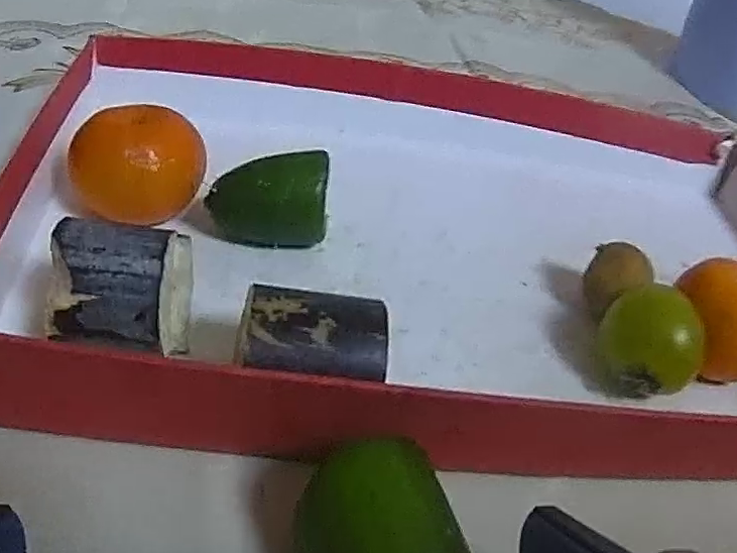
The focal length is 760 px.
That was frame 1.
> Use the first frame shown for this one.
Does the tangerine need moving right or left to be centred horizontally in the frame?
right
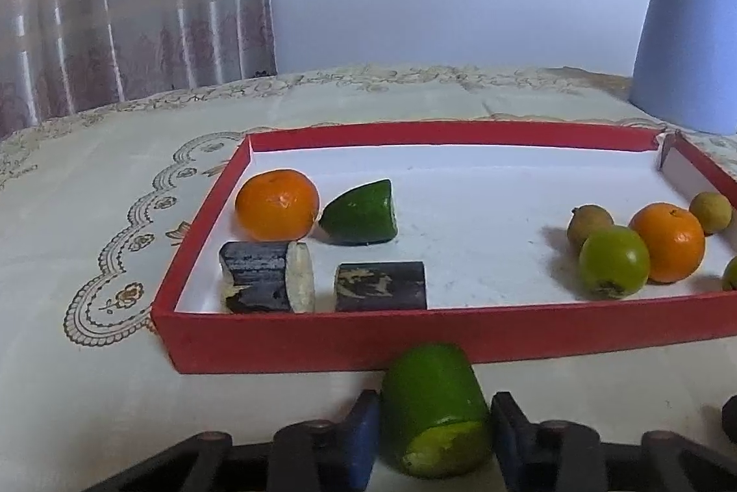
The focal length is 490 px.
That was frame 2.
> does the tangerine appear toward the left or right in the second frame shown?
right
